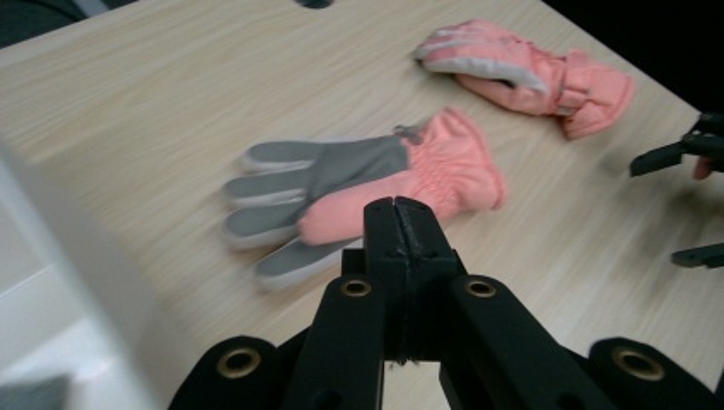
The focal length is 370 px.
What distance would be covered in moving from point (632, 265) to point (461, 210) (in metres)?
0.17

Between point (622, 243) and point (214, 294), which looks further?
point (622, 243)

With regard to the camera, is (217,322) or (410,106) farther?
(410,106)

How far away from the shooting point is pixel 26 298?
9.16 inches

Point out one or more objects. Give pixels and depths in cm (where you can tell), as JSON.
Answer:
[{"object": "white open box", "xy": [58, 282]}, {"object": "grey palm", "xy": [344, 166], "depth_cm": 27.8}]

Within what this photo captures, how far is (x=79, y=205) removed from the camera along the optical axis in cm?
26.8

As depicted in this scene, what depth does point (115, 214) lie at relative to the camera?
270mm

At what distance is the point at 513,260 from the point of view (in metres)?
0.30

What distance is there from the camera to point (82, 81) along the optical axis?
1.041ft

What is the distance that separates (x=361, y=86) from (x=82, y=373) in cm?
31.0

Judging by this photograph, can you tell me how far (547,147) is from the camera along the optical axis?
14.49 inches

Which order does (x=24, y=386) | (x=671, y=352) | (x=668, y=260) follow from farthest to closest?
(x=668, y=260) > (x=671, y=352) > (x=24, y=386)

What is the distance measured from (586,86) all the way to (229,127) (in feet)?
1.08

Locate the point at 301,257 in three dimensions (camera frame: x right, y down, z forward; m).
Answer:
(-0.040, 0.036, 0.251)

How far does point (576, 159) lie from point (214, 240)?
0.34 m

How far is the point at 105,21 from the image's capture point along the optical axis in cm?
35.2

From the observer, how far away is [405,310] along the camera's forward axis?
3.13 inches

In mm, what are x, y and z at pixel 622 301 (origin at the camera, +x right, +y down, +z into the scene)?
(215, 80, 301)
